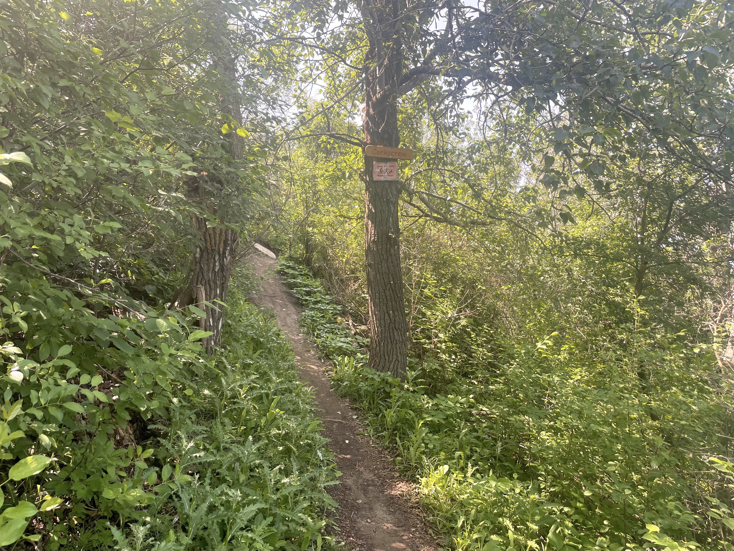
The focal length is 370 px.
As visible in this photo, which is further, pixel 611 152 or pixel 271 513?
pixel 611 152

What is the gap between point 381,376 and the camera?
5.55m

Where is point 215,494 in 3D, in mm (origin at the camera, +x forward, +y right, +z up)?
(2719, -1108, -1594)

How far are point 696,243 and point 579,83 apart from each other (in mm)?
4208

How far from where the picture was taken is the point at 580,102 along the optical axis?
325 cm

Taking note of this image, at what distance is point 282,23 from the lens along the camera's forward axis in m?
5.61

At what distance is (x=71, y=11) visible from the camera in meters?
2.62

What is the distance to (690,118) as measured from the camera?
142 inches

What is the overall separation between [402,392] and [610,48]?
4.41 meters

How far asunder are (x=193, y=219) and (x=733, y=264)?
743 centimetres

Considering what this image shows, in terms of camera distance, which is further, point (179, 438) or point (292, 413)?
point (292, 413)

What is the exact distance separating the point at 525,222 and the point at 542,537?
13.4 ft

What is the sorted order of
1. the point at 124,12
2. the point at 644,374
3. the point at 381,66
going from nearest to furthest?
the point at 124,12 → the point at 644,374 → the point at 381,66

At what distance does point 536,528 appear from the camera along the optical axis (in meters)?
3.02

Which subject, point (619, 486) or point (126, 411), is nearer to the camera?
point (126, 411)

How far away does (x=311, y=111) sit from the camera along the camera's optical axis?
20.1 ft

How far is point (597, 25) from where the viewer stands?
385cm

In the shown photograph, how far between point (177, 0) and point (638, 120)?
14.1ft

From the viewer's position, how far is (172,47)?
3633 millimetres

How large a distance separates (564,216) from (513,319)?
346 cm

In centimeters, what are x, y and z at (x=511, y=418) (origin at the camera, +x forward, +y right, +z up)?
(451, 174, -173)

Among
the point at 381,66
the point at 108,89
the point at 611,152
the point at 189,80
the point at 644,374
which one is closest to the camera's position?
the point at 108,89

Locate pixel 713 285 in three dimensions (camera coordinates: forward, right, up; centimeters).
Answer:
(568, 528, -15)
